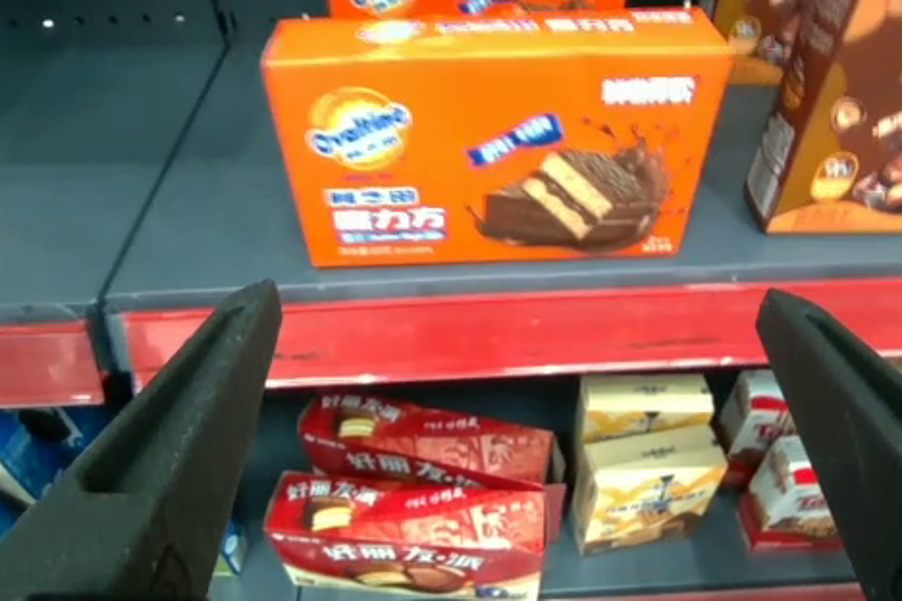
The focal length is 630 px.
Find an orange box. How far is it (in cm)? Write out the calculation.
Location: (496, 139)
Opposite edges: (282, 143), (709, 132)
Size in pixels = sqrt((709 - 282)^2 + (143 - 132)^2) = 427 px
Actual size ≈ 16.9 cm
Depth = focal length * actual size / size in pixels = 630 * 16.9 / 427 = 24.9 cm
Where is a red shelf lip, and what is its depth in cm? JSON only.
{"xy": [677, 326], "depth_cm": 29.4}
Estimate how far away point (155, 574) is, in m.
0.072
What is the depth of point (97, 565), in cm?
6.5
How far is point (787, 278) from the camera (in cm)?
29.8
